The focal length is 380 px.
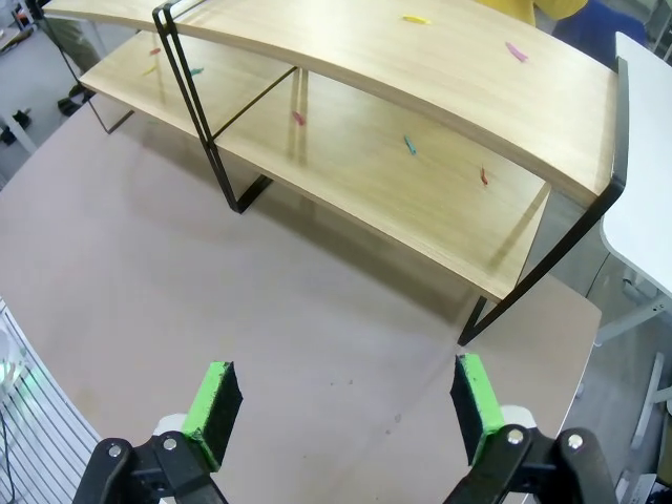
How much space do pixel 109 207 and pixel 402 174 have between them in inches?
20.88

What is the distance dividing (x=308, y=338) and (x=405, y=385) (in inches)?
5.72

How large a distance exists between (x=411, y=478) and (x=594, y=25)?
2.058 metres

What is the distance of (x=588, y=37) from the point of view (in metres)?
1.366

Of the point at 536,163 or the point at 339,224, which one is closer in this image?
the point at 536,163

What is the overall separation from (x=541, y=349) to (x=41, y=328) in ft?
2.647

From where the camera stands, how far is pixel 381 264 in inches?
21.72

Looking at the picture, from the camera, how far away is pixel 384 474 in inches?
16.70

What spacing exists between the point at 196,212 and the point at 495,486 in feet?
1.992

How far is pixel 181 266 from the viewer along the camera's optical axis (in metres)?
0.557

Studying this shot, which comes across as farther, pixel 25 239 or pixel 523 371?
pixel 25 239

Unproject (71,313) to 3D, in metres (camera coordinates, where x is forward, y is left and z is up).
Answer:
(0.523, 0.441, -0.090)

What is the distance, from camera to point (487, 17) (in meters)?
0.289

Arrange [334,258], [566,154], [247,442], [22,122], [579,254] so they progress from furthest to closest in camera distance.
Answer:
[22,122], [579,254], [334,258], [247,442], [566,154]

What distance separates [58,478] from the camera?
1.693ft

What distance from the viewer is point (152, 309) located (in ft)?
1.728

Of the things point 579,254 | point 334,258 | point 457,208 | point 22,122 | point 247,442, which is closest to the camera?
point 457,208

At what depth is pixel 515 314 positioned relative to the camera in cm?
51.0

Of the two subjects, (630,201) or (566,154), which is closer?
(566,154)

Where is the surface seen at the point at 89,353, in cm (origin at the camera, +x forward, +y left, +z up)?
(49.4, 38.5, -14.6)

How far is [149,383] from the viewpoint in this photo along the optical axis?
1.565 feet

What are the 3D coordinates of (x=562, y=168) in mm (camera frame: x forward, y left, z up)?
(207, -143, 58)

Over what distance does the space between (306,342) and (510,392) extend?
29.1cm
